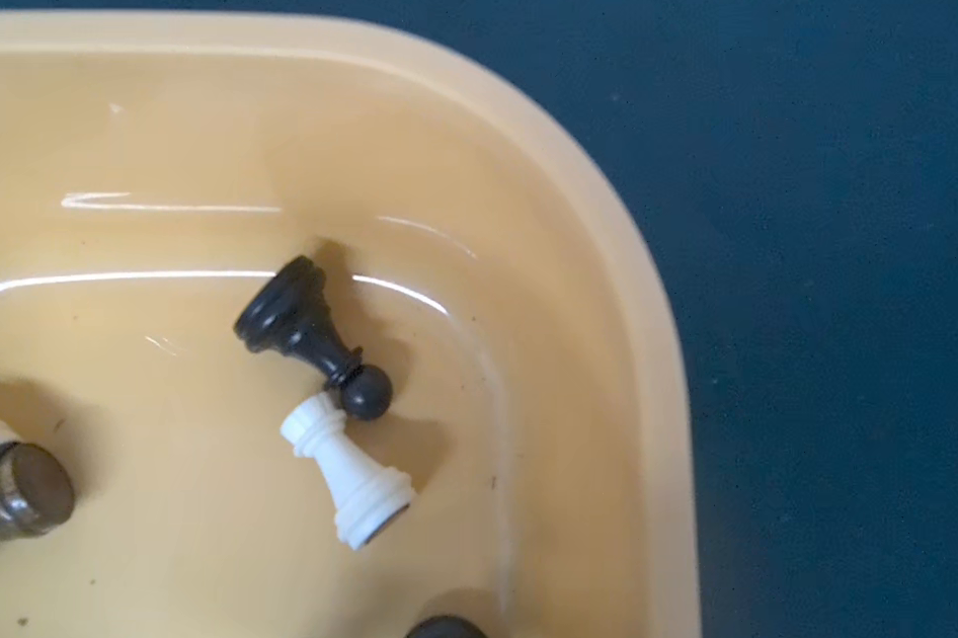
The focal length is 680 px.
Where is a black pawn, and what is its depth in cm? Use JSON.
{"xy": [284, 323], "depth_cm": 13.5}
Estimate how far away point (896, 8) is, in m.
0.17
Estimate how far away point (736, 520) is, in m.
0.15
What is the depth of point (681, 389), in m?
0.08
